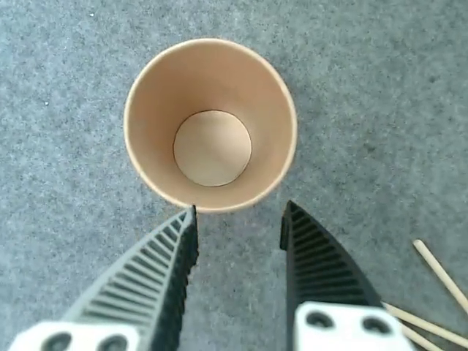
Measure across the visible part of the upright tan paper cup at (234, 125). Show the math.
Physical size ~ 7.7 cm
Edge pixels: (124, 125), (296, 125)
Size in pixels = 296 - 124 = 172 px
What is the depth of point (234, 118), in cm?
22.5
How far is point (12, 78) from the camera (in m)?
0.224
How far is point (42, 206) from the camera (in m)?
0.221
